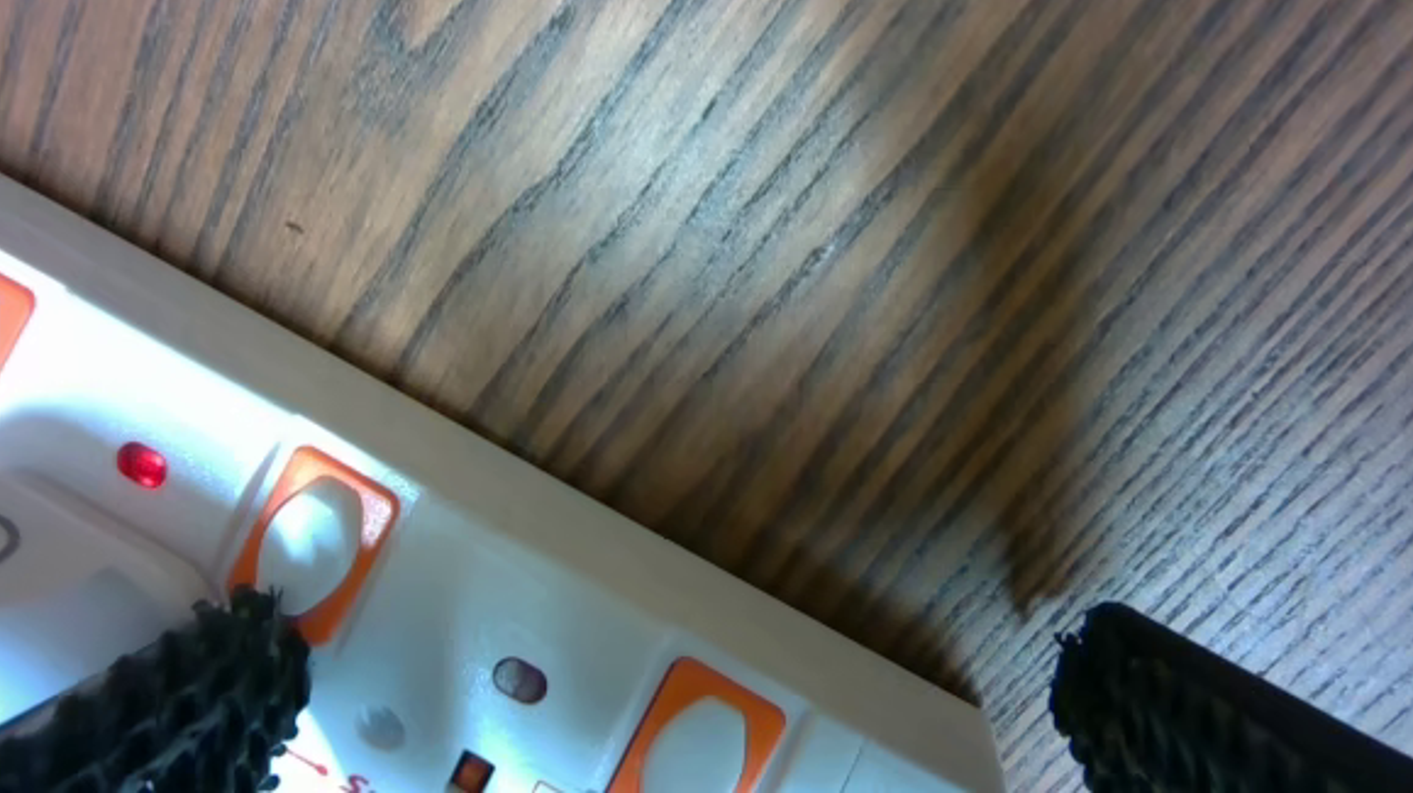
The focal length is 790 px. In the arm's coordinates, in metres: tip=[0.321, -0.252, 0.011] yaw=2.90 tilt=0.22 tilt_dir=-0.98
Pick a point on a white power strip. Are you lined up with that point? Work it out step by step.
White power strip: at (547, 657)
Spot straight below the gripper: (694, 638)
Offset right in the image ≈ -0.017 m
Offset up in the image ≈ -0.001 m
Image right, in the arm's axes = (cos(yaw), sin(yaw)) = (cos(2.90), sin(2.90)) = (-0.971, 0.239)
Image up, in the arm's axes = (-sin(yaw), cos(yaw)) = (-0.239, -0.971)
Move = offset right × image right + offset up × image up = -0.017 × (-0.971, 0.239) + (-0.001) × (-0.239, -0.971) = (0.017, -0.003) m
Target = tip + move = (0.321, -0.252) + (0.017, -0.003) = (0.338, -0.255) m
Length of the move = √(0.017² + (-0.003)²) = 0.017 m
Lined up (within 0.02 m)? 0.017 < 0.02, so yes
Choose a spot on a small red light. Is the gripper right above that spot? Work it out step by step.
Small red light: at (142, 462)
Spot straight below the gripper: (694, 638)
Offset right in the image ≈ -0.070 m
Offset up in the image ≈ 0.019 m
Image right, in the arm's axes = (cos(yaw), sin(yaw)) = (cos(2.90), sin(2.90)) = (-0.971, 0.239)
Image up, in the arm's axes = (-sin(yaw), cos(yaw)) = (-0.239, -0.971)
Move = offset right × image right + offset up × image up = -0.070 × (-0.971, 0.239) + 0.019 × (-0.239, -0.971) = (0.063, -0.035) m
Target = tip + move = (0.321, -0.252) + (0.063, -0.035) = (0.384, -0.287) m
Length of the move = √(0.063² + (-0.035)²) = 0.072 m
Lined up (within 0.02 m)? 0.072 ≥ 0.02, so no
